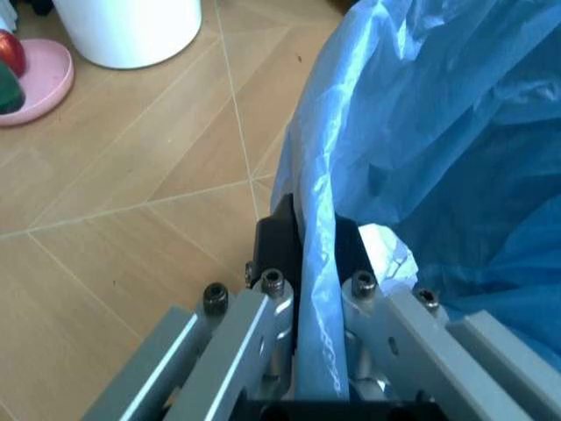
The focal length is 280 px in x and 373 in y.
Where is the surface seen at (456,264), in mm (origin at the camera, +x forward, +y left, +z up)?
(225, -144, -31)

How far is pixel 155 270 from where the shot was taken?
0.478m

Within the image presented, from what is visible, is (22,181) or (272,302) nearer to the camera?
(272,302)

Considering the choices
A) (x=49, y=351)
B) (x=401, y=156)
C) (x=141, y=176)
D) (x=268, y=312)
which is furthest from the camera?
(x=141, y=176)

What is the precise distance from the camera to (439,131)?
7.14 inches

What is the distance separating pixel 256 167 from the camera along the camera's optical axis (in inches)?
23.10

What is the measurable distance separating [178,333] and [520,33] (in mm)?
189

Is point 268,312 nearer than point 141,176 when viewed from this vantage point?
Yes

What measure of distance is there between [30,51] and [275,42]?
607 millimetres

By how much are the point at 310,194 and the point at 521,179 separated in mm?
171

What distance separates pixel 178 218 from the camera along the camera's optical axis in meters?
0.524

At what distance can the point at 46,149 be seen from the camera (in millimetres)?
580

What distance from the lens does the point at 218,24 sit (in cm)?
81.4

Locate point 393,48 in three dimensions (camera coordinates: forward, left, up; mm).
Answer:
(141, -58, 61)

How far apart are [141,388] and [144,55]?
2.480 ft

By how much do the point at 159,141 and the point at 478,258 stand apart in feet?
1.899

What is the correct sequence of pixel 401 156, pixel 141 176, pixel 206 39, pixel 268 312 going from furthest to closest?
pixel 206 39
pixel 141 176
pixel 401 156
pixel 268 312

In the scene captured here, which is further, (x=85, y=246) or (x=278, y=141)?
(x=278, y=141)

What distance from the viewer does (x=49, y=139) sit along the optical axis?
59.3cm

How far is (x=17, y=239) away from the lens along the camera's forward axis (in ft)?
1.613

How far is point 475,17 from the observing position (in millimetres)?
141

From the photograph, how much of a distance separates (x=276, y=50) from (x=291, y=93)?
0.140 meters

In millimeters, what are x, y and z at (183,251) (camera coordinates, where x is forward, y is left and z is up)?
(496, 164, -51)
